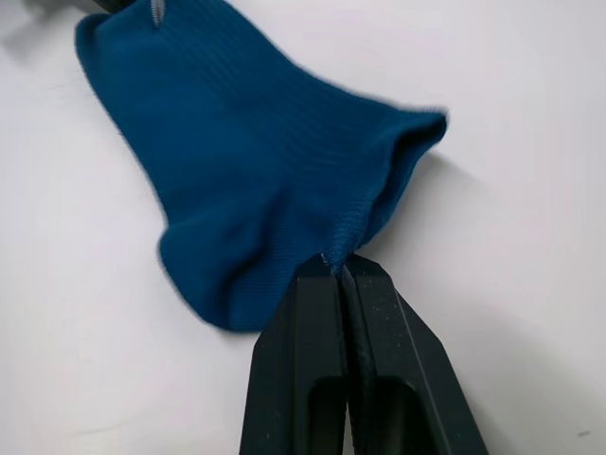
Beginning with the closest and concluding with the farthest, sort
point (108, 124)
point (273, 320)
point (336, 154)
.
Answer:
point (273, 320)
point (336, 154)
point (108, 124)

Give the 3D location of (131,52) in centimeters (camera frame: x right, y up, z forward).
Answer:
(-7.7, 7.9, 16.7)

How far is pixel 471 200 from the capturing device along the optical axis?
0.112 m

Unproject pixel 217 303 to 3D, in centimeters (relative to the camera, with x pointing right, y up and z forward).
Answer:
(-2.3, -2.1, 10.2)

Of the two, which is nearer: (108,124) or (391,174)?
(391,174)

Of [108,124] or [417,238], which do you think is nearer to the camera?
[417,238]

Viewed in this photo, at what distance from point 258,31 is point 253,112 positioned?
4.1 centimetres

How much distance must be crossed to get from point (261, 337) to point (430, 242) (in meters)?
0.061

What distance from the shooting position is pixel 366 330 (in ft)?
0.210

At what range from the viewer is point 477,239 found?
107 mm

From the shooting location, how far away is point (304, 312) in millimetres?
67

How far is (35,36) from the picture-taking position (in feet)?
0.649

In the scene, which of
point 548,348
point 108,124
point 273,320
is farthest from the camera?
point 108,124

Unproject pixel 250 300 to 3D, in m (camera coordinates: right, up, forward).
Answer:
(-0.014, -0.020, 0.102)

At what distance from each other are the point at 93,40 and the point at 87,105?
4.3cm

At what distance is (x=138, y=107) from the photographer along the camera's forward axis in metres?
0.153

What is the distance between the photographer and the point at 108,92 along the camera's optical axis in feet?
0.524

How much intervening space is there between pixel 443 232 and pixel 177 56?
0.132 meters

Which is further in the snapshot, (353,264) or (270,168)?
(270,168)

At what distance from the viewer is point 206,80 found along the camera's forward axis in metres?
0.150

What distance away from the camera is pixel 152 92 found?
0.155 m
